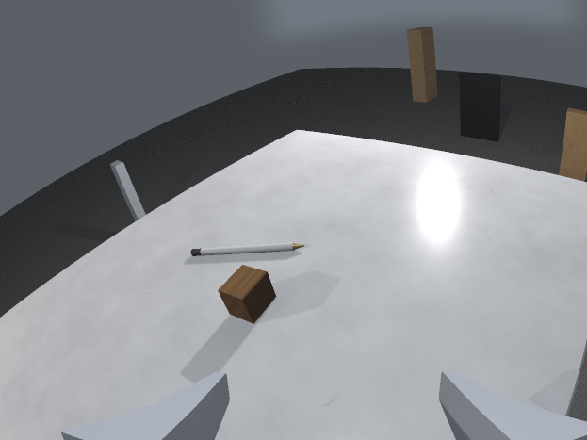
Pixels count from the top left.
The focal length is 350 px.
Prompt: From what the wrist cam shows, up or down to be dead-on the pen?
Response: Camera frame says up.

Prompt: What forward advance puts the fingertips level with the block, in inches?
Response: 5.3 in or so.

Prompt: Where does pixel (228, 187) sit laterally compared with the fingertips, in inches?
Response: I'd say 6.5 in to the left.

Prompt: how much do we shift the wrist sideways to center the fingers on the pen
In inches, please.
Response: Estimate: 3.7 in to the left.

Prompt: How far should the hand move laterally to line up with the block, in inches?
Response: About 2.8 in to the left, I think.

